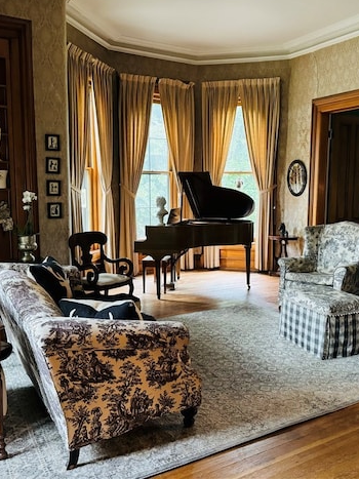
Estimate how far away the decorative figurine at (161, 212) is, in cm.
552.3
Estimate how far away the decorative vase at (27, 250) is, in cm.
439.5
